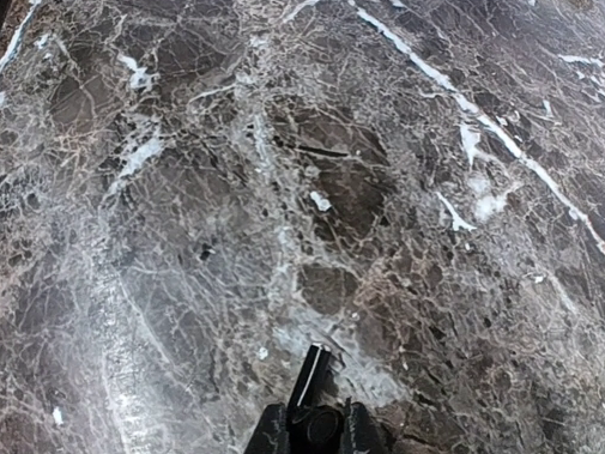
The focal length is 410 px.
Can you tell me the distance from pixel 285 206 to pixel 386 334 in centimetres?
5.0

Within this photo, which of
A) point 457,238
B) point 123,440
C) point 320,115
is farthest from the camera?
point 320,115

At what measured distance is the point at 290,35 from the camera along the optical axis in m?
0.17

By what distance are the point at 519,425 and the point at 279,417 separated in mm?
73

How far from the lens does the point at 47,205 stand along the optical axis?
0.412 ft

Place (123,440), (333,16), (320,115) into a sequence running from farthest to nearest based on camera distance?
(333,16) > (320,115) > (123,440)

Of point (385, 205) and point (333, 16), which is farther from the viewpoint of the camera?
point (333, 16)

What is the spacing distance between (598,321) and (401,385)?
7.7cm

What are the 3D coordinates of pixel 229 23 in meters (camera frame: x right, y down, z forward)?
(-0.035, -0.095, 0.174)

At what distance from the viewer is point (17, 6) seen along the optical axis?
18.5cm

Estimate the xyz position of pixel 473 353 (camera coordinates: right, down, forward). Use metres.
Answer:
(0.051, 0.038, 0.111)

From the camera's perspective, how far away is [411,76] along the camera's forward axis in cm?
16.3

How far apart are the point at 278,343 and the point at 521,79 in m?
0.16

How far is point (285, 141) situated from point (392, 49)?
74 mm

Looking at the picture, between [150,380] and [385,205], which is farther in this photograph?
[385,205]

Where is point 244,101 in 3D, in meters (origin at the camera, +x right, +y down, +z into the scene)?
(-0.022, -0.048, 0.151)

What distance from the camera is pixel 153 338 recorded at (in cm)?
10.9

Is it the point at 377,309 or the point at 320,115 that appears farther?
the point at 320,115

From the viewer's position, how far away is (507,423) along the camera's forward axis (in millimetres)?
101

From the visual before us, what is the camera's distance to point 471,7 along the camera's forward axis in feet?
0.65

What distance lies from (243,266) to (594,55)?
0.24m

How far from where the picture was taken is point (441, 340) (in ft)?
0.37

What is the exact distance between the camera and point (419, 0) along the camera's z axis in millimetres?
195
